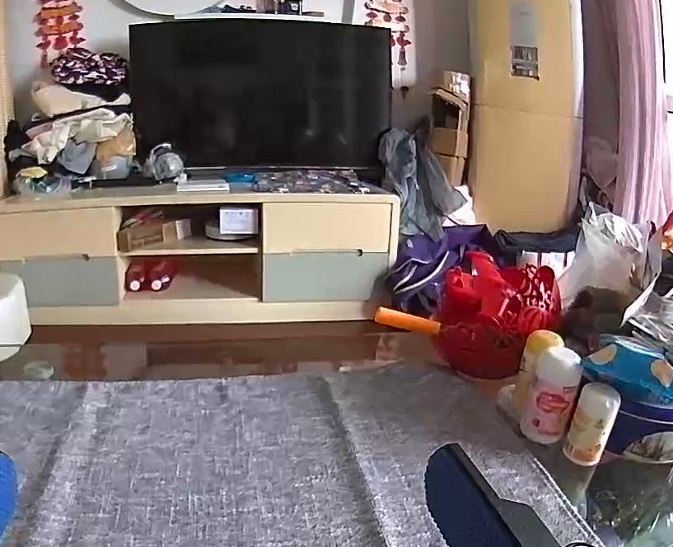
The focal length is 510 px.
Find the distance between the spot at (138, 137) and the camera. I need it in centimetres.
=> About 188.2 centimetres.
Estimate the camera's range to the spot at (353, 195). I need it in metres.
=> That's 1.763 metres.
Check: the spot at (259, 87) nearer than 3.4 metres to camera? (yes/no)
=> yes
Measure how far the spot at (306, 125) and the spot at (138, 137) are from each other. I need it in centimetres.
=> It comes to 68.8 centimetres.
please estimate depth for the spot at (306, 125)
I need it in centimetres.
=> About 205.7 centimetres.
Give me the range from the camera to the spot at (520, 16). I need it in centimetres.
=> I'd estimate 179.9 centimetres.
